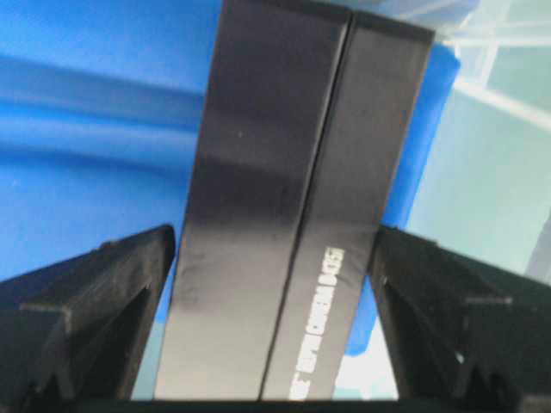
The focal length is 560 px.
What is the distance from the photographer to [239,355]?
16.3 centimetres

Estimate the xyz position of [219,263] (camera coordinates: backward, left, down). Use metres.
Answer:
(-0.156, 0.015, 0.014)

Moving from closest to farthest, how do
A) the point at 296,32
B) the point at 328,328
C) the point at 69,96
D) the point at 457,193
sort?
1. the point at 296,32
2. the point at 328,328
3. the point at 69,96
4. the point at 457,193

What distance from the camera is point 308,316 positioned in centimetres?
15.9

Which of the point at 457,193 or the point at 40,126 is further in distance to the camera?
the point at 457,193

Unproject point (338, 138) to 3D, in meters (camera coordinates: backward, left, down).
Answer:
(-0.144, -0.017, -0.019)

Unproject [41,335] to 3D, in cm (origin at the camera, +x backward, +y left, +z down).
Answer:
(-8.1, 3.3, 1.8)

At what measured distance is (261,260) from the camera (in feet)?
0.509

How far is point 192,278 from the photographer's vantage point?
157 mm

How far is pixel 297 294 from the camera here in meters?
0.158

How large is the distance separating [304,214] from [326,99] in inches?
1.22

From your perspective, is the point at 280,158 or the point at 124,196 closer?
the point at 280,158

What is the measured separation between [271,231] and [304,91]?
0.038m

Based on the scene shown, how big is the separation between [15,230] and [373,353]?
0.180 meters

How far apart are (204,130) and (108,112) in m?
0.098

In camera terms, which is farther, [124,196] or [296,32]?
[124,196]

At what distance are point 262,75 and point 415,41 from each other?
38 millimetres

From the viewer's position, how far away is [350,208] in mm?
150

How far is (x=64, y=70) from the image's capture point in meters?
0.228

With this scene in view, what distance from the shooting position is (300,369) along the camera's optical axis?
0.164 m

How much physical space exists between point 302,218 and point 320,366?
4.5cm

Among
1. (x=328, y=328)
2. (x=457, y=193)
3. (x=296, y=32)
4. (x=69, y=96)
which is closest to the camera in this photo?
(x=296, y=32)

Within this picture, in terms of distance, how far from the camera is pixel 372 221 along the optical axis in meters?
0.151
